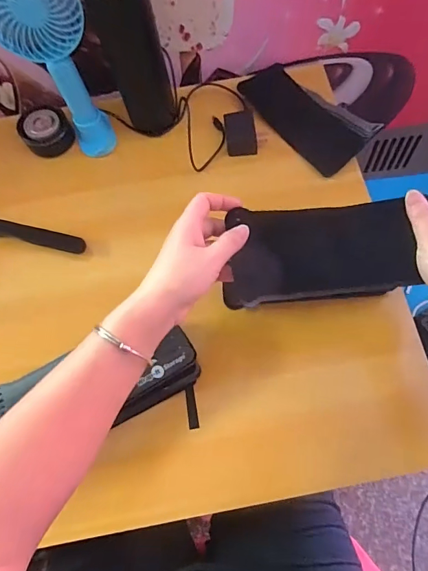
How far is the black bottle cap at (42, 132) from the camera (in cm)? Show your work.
Endpoints: (17, 132), (74, 132)
Real size: about 8.2 cm
Apparent size = 74 - 17 = 57 px
Focal length: about 370 px
Distance = focal length * real size / apparent size = 370 * 8.2 / 57 = 53.2 cm
